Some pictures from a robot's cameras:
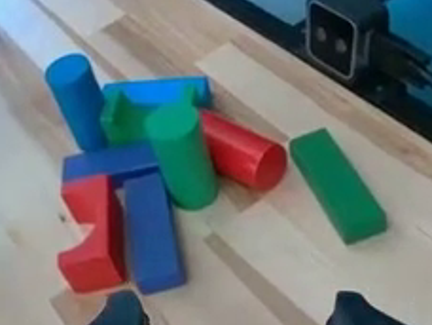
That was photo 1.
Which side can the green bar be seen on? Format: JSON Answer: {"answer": "right"}
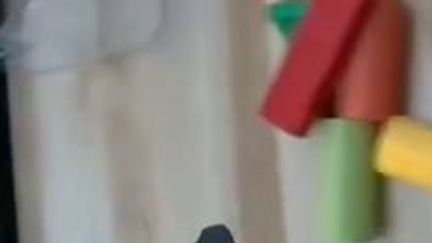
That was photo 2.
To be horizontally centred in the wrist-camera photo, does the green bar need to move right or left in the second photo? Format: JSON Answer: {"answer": "left"}
